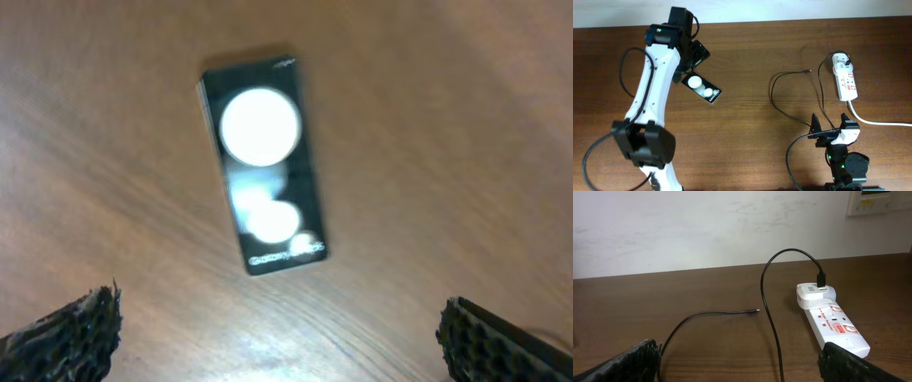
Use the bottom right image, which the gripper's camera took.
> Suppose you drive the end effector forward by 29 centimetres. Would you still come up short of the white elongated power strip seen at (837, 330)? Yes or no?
no
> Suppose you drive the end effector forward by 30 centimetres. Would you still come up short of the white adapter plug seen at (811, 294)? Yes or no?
no
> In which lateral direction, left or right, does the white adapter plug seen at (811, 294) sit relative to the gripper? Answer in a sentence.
Compared with the jaws, the white adapter plug seen at (811, 294) is off to the right.
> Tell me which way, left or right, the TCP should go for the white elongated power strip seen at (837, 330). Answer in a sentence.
The white elongated power strip seen at (837, 330) lies to the gripper's right.
